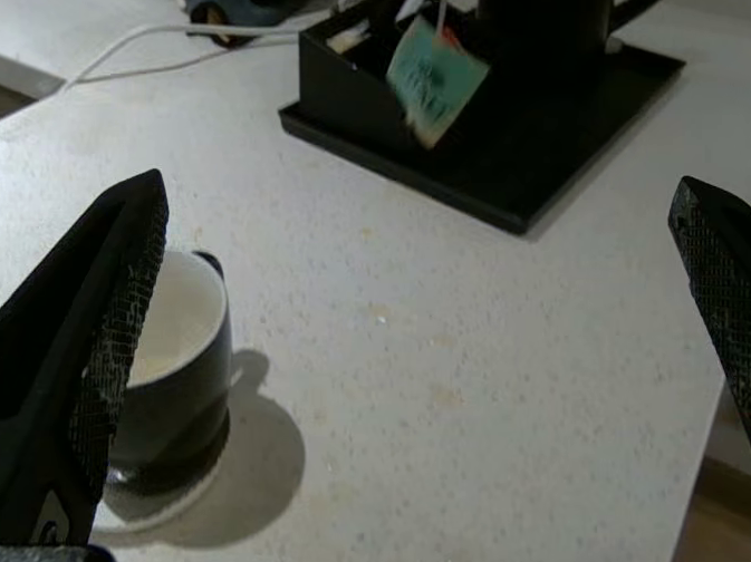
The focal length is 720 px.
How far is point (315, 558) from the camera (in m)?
0.326
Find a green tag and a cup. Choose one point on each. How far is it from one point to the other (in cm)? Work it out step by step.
Green tag: at (436, 73), depth: about 52.7 cm
Cup: at (169, 441), depth: about 31.0 cm
Difference in the image plane: about 25.2 cm
Depth difference = 52.7 - 31.0 = 21.7 cm
Straight-line distance = sqrt(difference in the image plane^2 + depth difference^2) = sqrt(25.2^2 + 21.7^2) = 33.3 cm
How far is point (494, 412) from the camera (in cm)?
39.7
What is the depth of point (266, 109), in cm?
64.1
